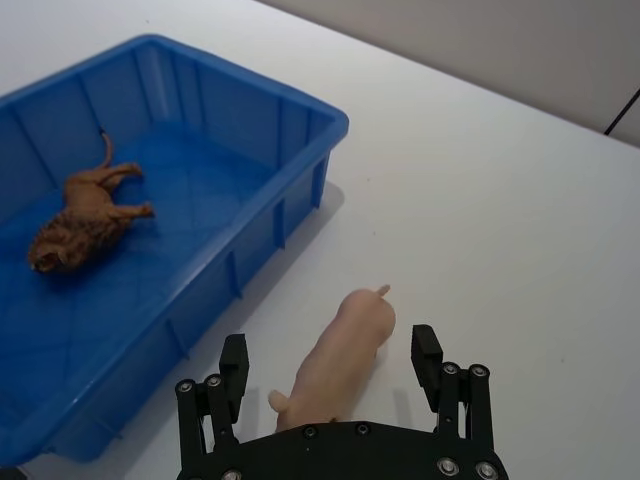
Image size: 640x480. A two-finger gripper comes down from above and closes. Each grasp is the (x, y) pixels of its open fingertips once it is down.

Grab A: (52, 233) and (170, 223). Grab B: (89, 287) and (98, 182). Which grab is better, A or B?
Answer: A

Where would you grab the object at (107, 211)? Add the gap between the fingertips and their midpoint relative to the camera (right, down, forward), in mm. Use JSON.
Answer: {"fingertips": [[40, 225], [135, 270]], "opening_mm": 75, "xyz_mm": [-145, 4, 245]}

